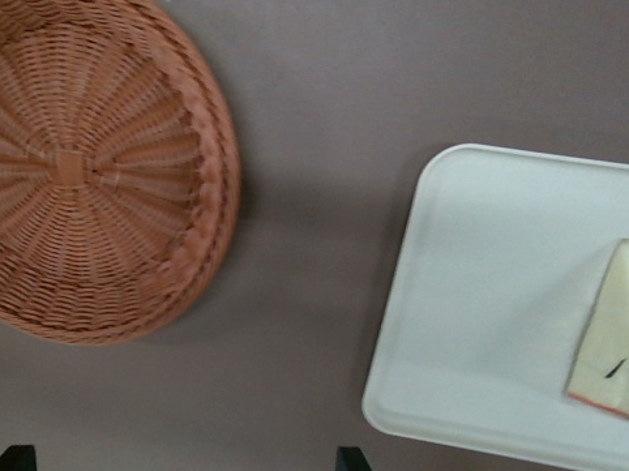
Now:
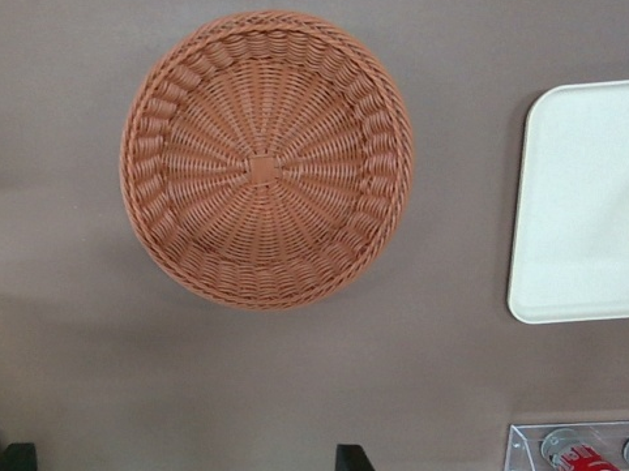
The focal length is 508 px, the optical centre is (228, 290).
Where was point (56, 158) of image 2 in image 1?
out of view
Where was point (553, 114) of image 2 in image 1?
[460, 177]
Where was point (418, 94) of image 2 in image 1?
[282, 113]
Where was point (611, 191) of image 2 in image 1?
[519, 295]
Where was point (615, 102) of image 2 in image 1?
[543, 181]
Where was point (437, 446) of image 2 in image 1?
out of view
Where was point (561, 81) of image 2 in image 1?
[476, 137]
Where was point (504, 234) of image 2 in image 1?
[372, 316]
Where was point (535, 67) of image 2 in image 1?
[444, 110]
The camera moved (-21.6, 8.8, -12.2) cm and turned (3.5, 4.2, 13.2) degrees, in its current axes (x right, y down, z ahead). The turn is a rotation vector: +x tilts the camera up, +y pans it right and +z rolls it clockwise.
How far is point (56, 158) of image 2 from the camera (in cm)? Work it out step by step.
In image 1: out of view, so can't triangulate
Estimated depth ≈ 55.9 cm
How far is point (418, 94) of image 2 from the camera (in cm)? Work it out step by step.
In image 1: (282, 113)
Lens distortion: small
Corrected for the turn = (282, 113) rotated by (-3.5, -4.2, -13.2) degrees = (207, 144)
Parallax in x = 207 - 418 = -211 px
Pixels from centre = 207 - 228 = -21 px
Depth = (focal length · move right - pixels from centre · move ahead) / parallax = (508 · (-21.6) - (-21) · (-12.2)) / (-211) = (-10972.8 - 256.2) / (-211) = -11229 / (-211) = 53.2 cm
